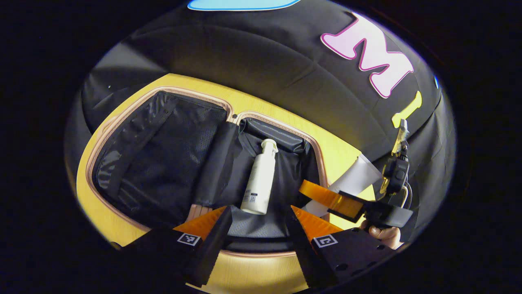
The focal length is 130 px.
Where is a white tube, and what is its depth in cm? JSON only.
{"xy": [256, 197], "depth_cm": 20.6}
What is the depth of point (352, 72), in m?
0.25
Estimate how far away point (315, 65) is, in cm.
27.0
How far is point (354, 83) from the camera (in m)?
0.29
